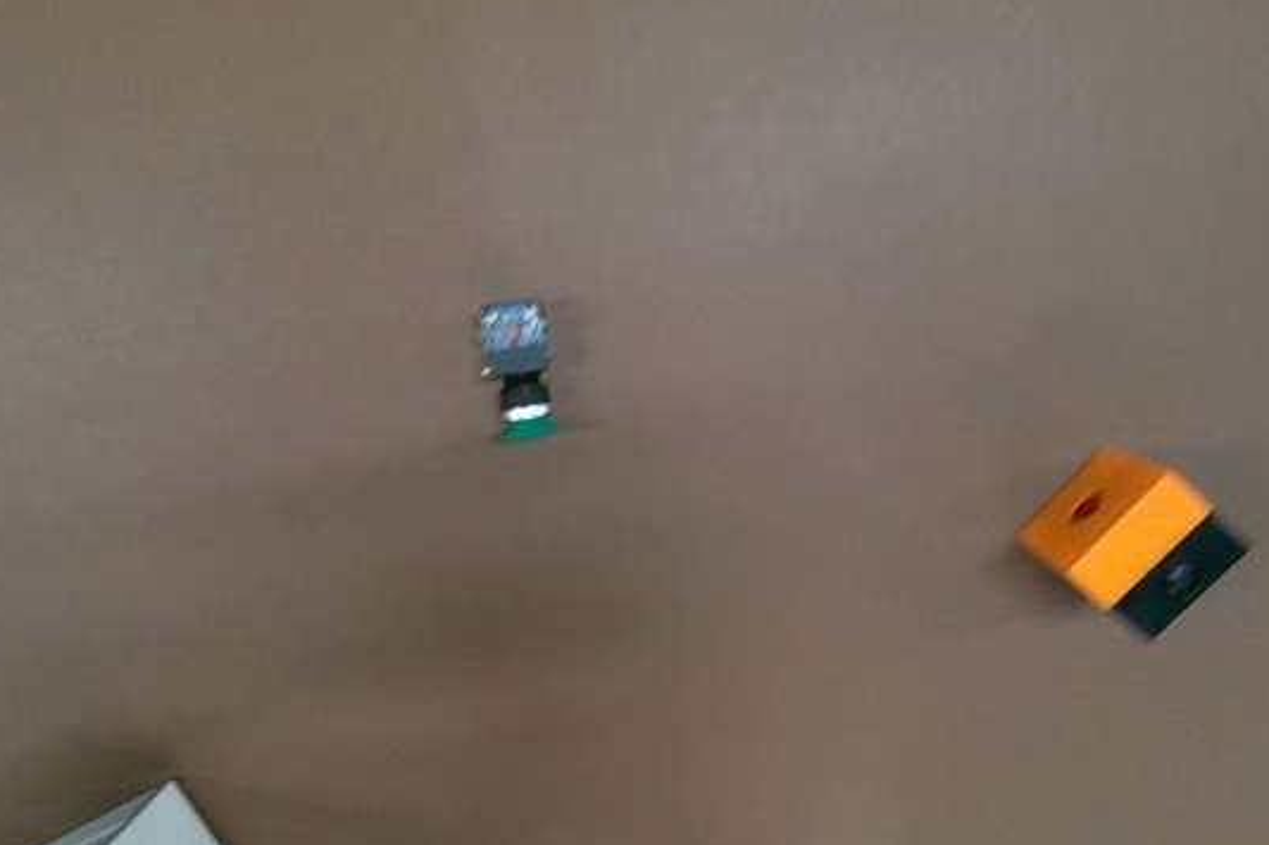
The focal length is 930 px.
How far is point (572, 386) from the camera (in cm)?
55.1
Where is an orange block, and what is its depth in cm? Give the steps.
Position in the image: (1127, 510)
Edges: (1064, 575), (1168, 467)
Span in the image = sqrt((1168 - 1064)^2 + (575 - 467)^2) = 150 px
Actual span ≈ 7.5 cm
Distance = focal length * actual span / span in the image = 930 * 7.5 / 150 = 46.5 cm
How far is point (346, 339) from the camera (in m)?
0.551
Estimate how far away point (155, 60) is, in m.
0.511
